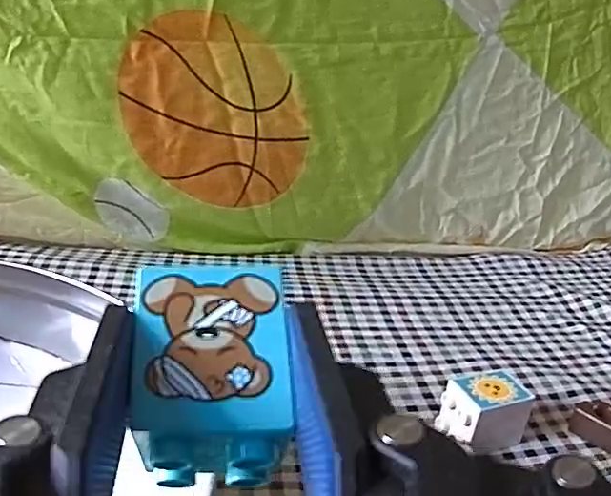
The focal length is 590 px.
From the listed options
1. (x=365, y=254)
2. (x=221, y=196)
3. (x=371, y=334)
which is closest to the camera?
(x=371, y=334)

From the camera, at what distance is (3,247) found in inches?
18.03

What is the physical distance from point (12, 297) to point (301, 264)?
279mm

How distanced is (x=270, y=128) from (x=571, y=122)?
30.6cm

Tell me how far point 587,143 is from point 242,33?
365mm

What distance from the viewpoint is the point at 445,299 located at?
46.9cm

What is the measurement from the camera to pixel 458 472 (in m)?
0.074

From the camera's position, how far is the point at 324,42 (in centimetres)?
44.6

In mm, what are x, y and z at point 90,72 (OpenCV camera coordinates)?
(-163, -133, 409)

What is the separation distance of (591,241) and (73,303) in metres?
0.531

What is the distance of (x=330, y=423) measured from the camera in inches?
3.38

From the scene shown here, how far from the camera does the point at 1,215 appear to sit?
458 millimetres

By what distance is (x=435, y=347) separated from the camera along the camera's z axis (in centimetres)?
39.4

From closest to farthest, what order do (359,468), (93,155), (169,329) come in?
(359,468), (169,329), (93,155)

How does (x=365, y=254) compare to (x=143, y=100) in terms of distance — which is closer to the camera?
(x=143, y=100)

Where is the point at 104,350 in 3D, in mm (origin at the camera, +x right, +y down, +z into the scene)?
(-35, 19, 98)

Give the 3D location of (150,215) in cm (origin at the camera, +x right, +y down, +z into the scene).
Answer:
(-13.1, -2.7, 48.2)

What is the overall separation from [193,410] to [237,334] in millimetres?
18

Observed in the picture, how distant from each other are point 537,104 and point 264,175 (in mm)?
271

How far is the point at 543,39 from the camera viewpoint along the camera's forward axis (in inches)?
19.46

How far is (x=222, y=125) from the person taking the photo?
1.477ft

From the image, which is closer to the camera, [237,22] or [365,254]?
[237,22]

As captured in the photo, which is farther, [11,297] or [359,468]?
[11,297]
